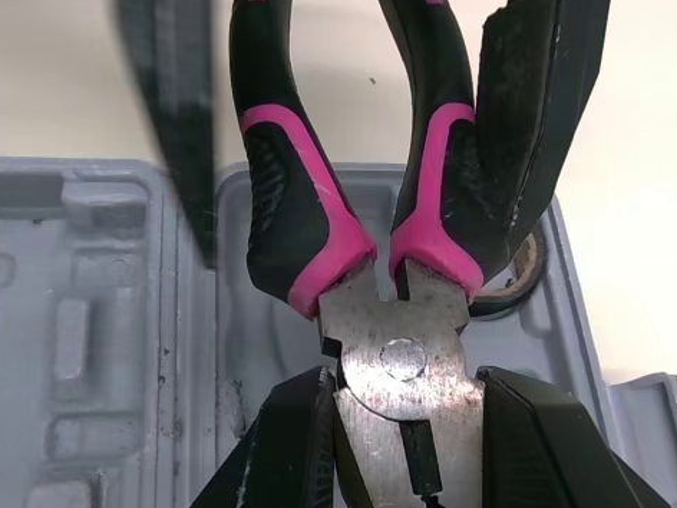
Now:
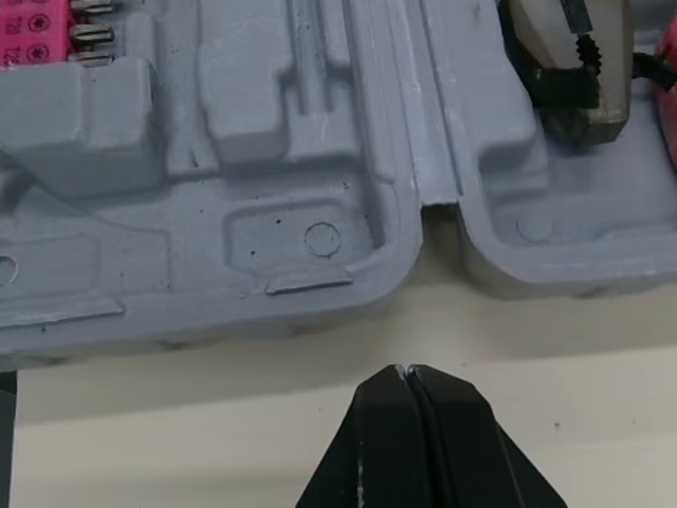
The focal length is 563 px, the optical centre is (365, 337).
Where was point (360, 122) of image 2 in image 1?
out of view
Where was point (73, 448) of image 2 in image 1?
out of view
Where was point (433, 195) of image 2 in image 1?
out of view
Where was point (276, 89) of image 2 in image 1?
out of view
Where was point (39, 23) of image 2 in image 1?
out of view
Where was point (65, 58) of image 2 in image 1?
out of view
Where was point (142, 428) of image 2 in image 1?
out of view
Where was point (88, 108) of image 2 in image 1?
out of view
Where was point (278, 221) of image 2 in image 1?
out of view
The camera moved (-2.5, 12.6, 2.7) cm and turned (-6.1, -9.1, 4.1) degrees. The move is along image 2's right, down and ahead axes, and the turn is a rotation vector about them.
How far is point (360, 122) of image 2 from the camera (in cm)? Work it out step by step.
In image 1: out of view, so can't triangulate
Depth by eye ~ 11.6 cm
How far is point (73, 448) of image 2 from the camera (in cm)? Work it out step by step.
In image 1: out of view, so can't triangulate
Depth by eye ~ 11.4 cm
